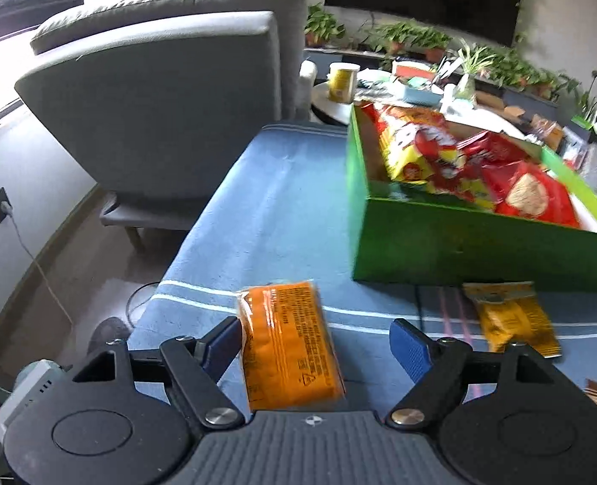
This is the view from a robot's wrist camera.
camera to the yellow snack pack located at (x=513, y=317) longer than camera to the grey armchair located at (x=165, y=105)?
Nope
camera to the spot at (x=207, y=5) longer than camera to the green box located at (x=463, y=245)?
Yep
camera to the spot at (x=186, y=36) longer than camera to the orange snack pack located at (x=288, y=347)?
Yep
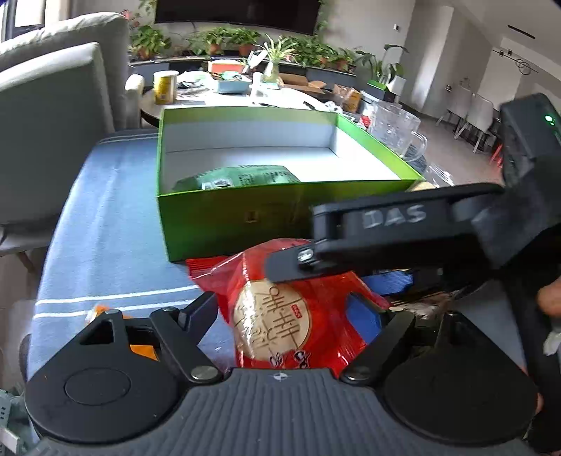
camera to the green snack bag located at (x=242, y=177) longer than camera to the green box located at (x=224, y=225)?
Yep
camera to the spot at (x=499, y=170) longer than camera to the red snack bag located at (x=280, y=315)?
Yep
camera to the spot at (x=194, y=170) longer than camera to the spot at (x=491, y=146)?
Nope
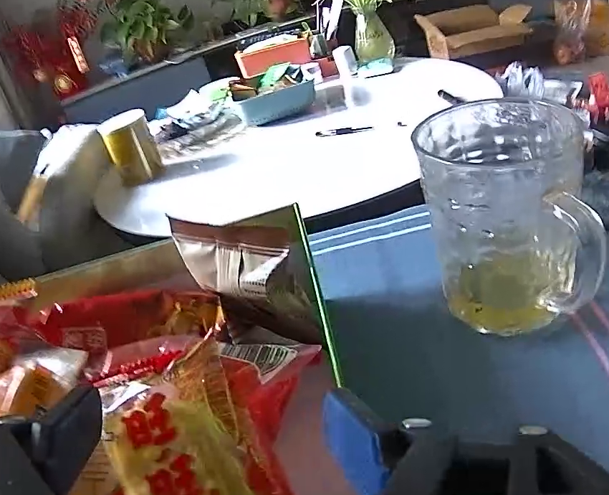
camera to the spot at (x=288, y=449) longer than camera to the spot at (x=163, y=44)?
Nope
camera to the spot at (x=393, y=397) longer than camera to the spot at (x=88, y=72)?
Nope
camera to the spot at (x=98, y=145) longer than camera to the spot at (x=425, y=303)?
Yep
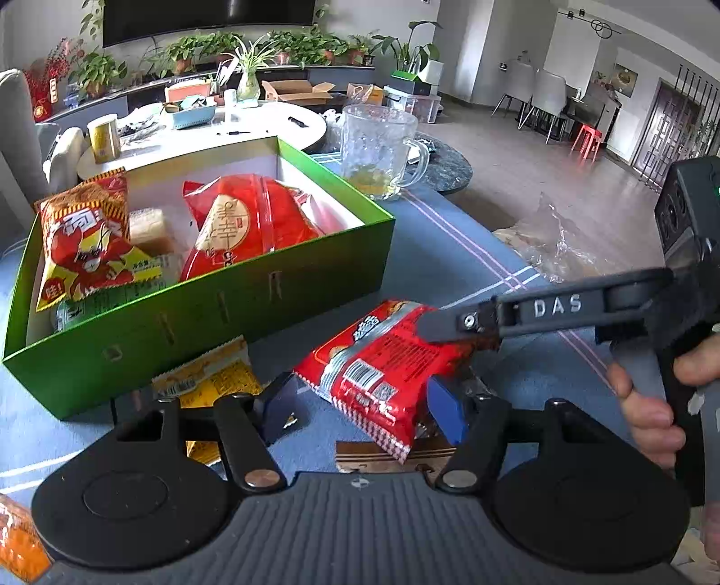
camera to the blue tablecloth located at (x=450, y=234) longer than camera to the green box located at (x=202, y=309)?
Yep
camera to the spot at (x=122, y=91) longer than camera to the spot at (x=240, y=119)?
Yep
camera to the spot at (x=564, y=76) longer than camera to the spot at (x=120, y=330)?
Yep
